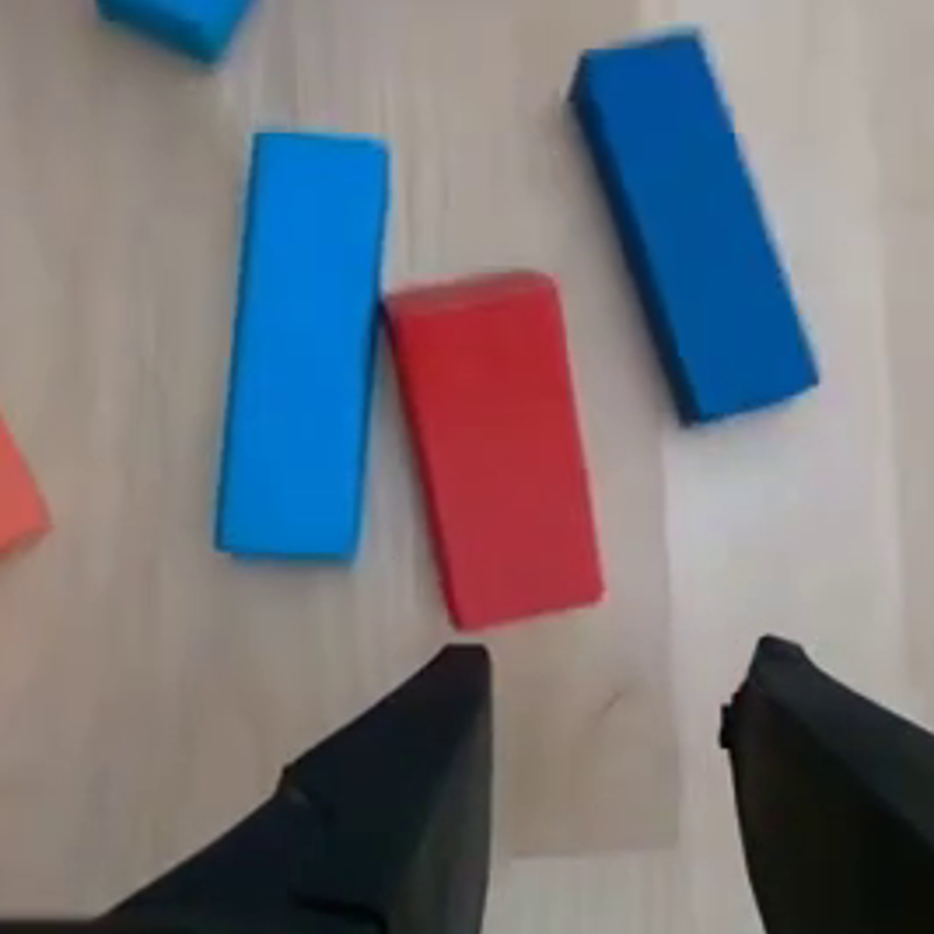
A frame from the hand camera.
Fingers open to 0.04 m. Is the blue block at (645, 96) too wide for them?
nope
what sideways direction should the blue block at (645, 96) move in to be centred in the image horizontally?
left
